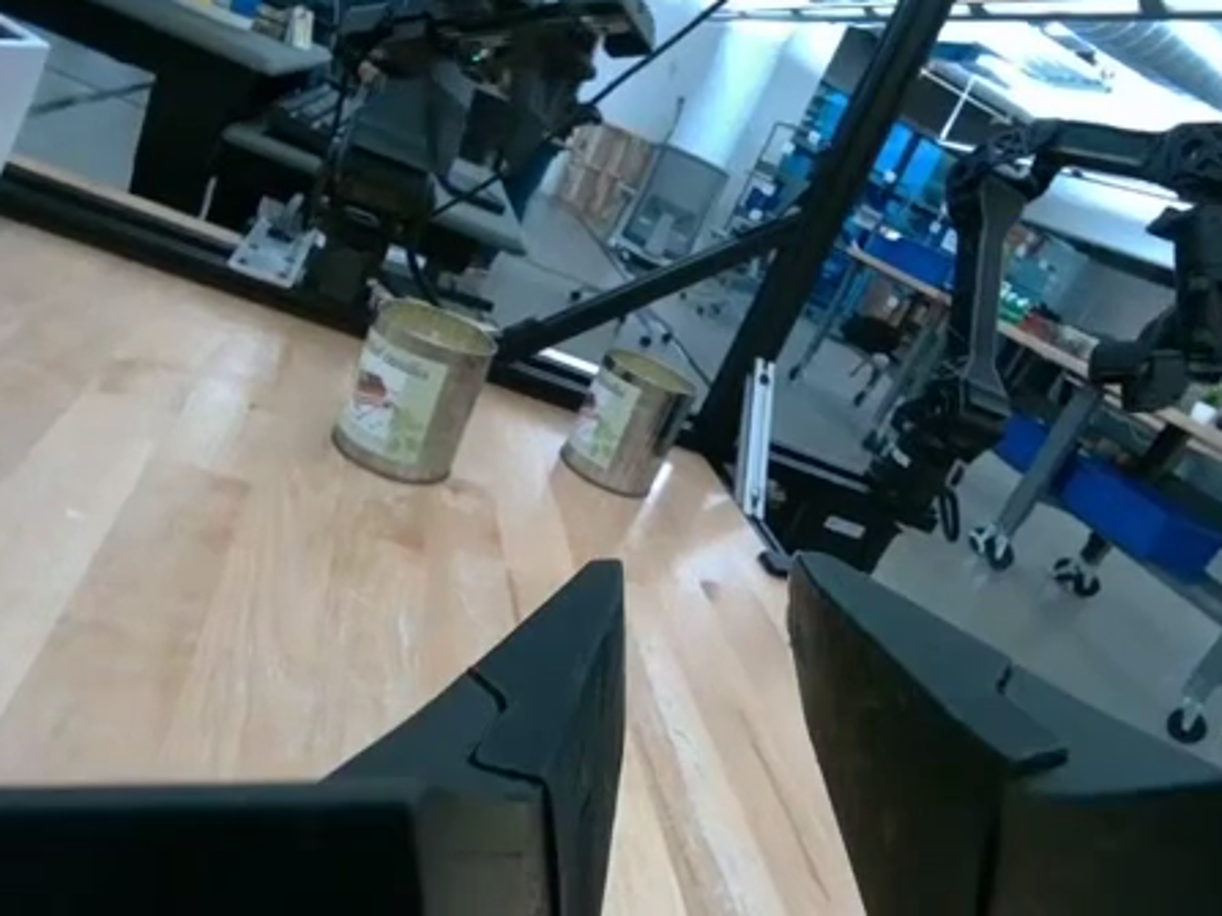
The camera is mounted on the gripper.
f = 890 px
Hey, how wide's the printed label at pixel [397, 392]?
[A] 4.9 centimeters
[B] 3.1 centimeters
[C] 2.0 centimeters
[A]
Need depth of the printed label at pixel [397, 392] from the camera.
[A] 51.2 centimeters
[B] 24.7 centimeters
[A]
